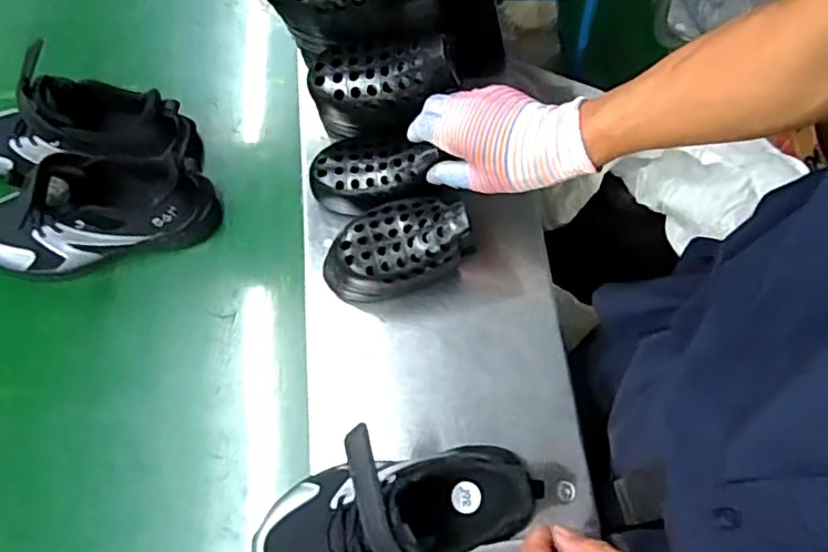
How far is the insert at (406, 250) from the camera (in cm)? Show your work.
Opposite edges: (323, 274), (471, 224)
True size ≈ 13.2 cm
Apparent size = √((471 − 323)² + (274 − 224)²) = 156 px
Focal length ≈ 640 px
Depth = focal length × true size ÷ apparent size = 640 × 13.2 ÷ 156 = 54.2 cm
